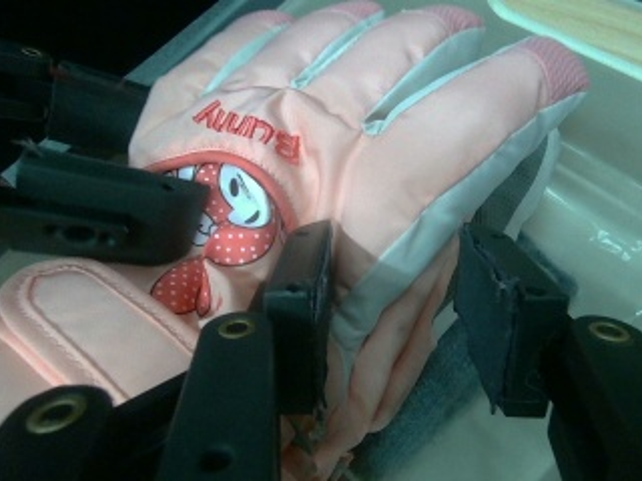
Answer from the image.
> Between the spot at (344,437) and the spot at (540,449), what's closest to the camera?
The spot at (344,437) is nearer.
> Between the spot at (490,43) and the spot at (285,133), what's closest to the camera?
The spot at (285,133) is nearer.
> Between the spot at (466,241) and the spot at (524,293), what's closest to the camera?
The spot at (524,293) is nearer.
> What's the depth to the spot at (406,305)?
It's 10.1 cm away.
> How far apart are the spot at (406,305) and the spot at (540,449) in real space, point to point?
9.8 cm or so.
> Distance, the spot at (285,133) to the spot at (524,293)?
Around 7.0 cm, point to point.
